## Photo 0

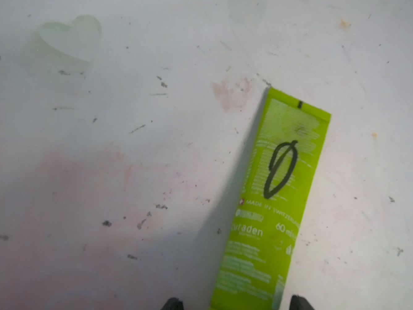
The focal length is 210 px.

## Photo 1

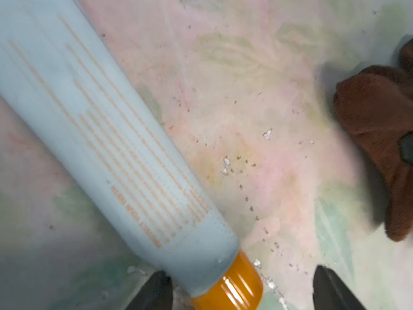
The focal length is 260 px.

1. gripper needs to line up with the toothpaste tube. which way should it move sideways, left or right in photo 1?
left
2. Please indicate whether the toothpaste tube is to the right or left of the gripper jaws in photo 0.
right
